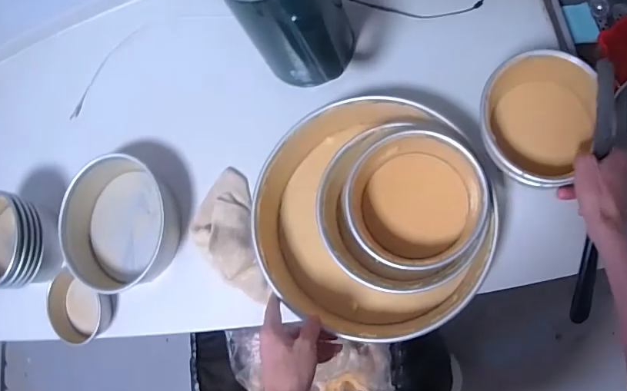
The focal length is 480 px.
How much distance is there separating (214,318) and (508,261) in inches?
19.64

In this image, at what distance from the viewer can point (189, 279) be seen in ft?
2.513

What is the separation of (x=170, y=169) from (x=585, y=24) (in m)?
0.748

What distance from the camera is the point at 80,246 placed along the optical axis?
0.745 metres

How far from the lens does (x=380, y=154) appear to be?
0.584 m

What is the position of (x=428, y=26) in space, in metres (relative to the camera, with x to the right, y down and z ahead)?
(0.176, -0.266, 0.695)

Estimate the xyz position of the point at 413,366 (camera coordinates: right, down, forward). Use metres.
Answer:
(0.179, 0.312, 0.810)

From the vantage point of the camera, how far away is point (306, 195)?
2.307 feet

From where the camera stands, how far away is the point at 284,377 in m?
0.483

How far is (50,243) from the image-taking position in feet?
2.458

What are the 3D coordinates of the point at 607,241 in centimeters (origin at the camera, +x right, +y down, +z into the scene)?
(29.0, 4.6, 40.3)

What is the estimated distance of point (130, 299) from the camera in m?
0.751

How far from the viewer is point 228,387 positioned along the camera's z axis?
1.026 metres

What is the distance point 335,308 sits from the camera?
2.130 feet
